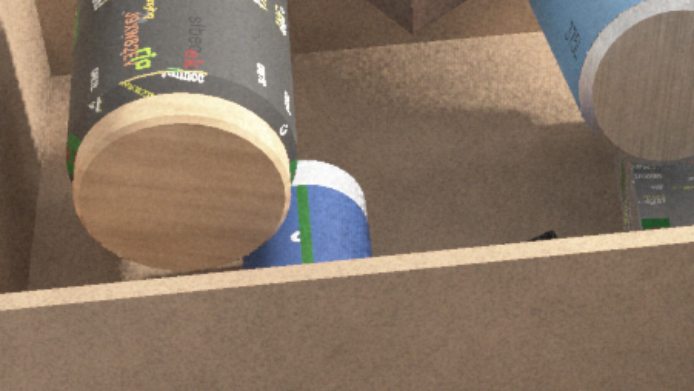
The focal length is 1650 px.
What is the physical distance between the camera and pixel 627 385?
51.1 centimetres

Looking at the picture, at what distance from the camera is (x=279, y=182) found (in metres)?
0.573

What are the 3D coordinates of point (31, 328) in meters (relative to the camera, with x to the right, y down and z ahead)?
(-0.091, 0.038, 0.477)

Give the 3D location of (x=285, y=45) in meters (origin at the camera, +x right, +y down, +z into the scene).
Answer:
(-0.023, -0.056, 0.617)

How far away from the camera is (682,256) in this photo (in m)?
0.479

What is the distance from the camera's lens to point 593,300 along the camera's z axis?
1.598 ft

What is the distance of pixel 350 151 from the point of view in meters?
0.714

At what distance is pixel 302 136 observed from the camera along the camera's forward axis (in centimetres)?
72.5

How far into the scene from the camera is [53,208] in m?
0.696

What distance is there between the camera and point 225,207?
0.580 m
